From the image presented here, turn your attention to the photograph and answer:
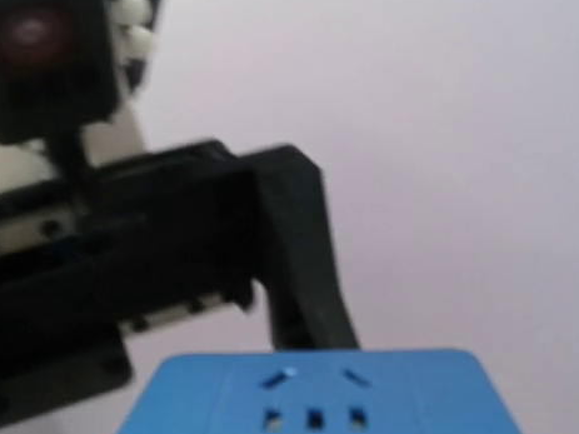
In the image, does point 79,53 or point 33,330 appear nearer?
point 79,53

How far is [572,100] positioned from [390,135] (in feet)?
0.654

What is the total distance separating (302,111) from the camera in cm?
60.0

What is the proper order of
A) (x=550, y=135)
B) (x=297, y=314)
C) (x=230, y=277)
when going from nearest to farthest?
(x=297, y=314)
(x=230, y=277)
(x=550, y=135)

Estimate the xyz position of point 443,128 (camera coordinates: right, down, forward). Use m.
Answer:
(0.151, -0.088, 0.615)

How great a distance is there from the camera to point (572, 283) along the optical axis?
66.2cm

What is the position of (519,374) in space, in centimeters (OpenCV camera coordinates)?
(25.7, 17.6, 67.6)

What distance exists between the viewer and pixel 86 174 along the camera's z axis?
0.188m

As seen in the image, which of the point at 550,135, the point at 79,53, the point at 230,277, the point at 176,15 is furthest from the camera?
the point at 550,135

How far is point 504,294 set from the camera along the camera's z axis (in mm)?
656

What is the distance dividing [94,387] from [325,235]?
90mm

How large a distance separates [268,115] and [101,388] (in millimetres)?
431

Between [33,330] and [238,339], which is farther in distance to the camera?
[238,339]

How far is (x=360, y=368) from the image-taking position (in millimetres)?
109

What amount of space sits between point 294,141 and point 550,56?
276 millimetres

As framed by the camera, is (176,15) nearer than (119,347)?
No

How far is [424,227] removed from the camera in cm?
63.3

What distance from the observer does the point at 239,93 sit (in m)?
0.590

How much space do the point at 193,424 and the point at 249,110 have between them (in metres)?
0.519

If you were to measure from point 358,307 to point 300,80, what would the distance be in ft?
0.764

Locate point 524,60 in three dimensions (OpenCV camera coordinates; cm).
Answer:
(23.5, -15.8, 60.9)

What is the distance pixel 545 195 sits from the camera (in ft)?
2.098

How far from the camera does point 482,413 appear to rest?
93 mm
